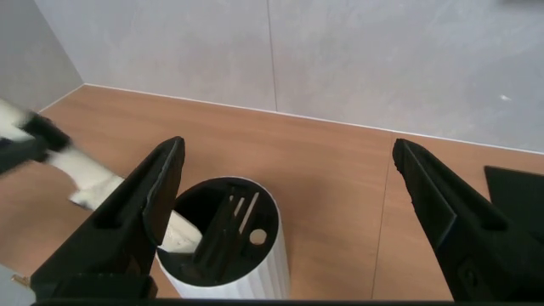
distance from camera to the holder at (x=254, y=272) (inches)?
The camera is 11.5in from the holder at (x=254, y=272).

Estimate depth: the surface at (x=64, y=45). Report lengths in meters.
It's 0.945m away.

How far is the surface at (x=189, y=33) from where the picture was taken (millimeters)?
Close to 729mm.

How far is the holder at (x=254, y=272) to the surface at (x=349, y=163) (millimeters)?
Somewhere around 445mm.

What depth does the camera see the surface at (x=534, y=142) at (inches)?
It's roughly 24.0in from the lens.

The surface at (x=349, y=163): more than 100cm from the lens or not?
No

